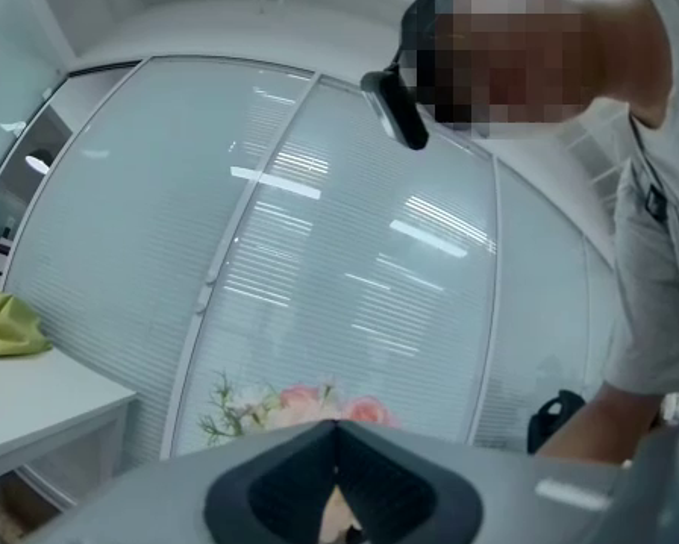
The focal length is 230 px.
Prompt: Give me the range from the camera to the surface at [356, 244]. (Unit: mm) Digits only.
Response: 826

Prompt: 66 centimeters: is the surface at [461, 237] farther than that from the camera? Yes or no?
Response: yes

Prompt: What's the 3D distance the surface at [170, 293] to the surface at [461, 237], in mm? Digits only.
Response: 1152

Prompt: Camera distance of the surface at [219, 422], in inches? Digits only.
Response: 21.4

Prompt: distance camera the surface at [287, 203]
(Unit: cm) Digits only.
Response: 80.2

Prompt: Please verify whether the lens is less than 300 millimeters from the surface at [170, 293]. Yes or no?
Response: no

